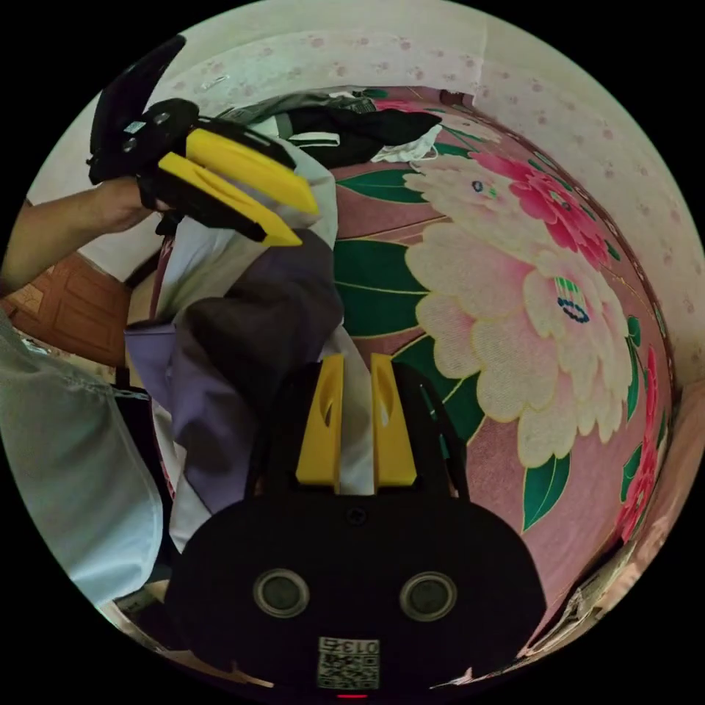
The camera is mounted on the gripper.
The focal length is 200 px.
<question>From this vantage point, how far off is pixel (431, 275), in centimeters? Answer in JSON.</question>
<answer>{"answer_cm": 29.4}</answer>
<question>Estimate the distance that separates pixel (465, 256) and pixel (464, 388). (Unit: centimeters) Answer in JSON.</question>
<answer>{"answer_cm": 23.2}</answer>
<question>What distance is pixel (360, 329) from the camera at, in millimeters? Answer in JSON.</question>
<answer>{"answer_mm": 271}</answer>
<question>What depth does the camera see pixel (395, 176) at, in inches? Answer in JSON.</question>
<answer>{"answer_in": 14.7}</answer>
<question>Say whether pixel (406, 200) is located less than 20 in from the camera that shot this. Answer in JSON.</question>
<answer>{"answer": true}</answer>
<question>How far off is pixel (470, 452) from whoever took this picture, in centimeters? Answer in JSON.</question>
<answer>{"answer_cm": 22.5}</answer>
